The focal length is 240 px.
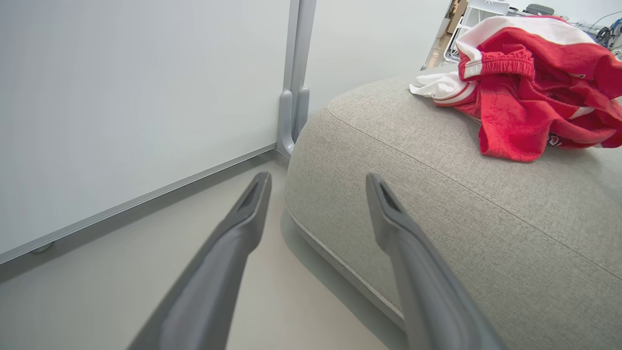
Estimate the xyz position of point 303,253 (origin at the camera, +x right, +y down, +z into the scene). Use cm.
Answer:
(-2.0, 19.3, 51.9)

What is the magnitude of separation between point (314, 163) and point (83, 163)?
37.7 cm

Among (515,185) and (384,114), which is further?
(384,114)

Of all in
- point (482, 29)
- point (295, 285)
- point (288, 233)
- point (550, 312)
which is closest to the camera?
point (550, 312)

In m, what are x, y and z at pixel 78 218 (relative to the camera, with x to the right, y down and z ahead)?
(-0.422, 0.095, 0.402)

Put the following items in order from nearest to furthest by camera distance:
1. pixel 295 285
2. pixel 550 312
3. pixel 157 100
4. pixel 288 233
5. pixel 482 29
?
pixel 550 312 < pixel 482 29 < pixel 157 100 < pixel 295 285 < pixel 288 233

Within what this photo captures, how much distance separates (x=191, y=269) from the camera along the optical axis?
63 millimetres

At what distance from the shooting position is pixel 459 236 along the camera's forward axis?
0.827 ft

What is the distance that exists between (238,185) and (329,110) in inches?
15.06

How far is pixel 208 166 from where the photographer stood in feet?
1.86

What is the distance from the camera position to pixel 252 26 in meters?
0.47

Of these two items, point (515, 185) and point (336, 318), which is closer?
point (515, 185)

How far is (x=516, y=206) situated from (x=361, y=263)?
0.690ft

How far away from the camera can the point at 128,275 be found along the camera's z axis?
1.370ft

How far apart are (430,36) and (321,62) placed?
81.2 centimetres

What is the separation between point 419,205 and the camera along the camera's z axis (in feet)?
0.90

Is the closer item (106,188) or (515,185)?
(515,185)

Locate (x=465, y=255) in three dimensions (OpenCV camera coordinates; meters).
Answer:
(0.165, 0.097, 0.250)

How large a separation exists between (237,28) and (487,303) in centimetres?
56.9

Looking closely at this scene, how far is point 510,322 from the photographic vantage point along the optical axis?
234mm

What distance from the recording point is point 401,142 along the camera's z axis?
302mm

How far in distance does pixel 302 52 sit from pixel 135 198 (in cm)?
51.1

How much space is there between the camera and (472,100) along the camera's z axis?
32.0 cm
